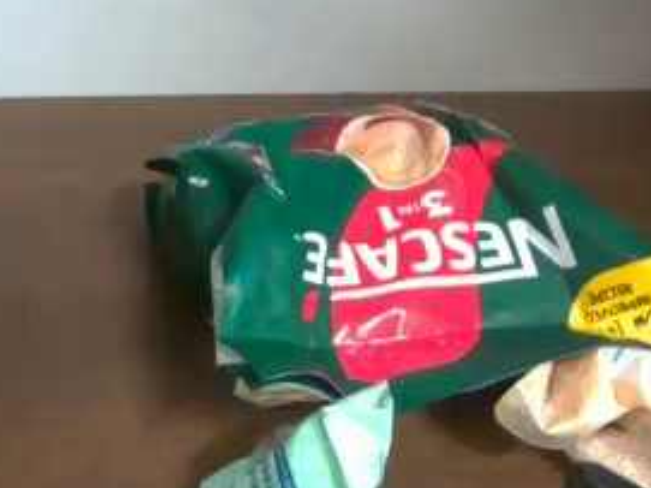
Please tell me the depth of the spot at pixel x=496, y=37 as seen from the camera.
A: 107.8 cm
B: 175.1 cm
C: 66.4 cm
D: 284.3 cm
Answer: C
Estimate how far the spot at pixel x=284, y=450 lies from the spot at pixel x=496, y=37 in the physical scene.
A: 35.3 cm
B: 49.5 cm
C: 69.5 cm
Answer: B
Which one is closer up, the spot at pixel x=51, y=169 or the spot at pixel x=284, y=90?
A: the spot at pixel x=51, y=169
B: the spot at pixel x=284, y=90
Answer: A
